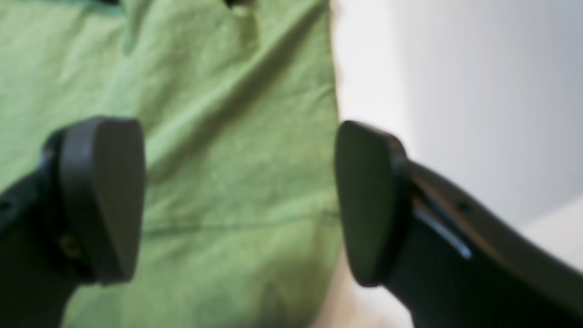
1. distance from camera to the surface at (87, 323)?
16 centimeters
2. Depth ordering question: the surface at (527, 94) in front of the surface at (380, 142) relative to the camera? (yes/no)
no
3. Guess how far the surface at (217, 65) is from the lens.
22 centimeters
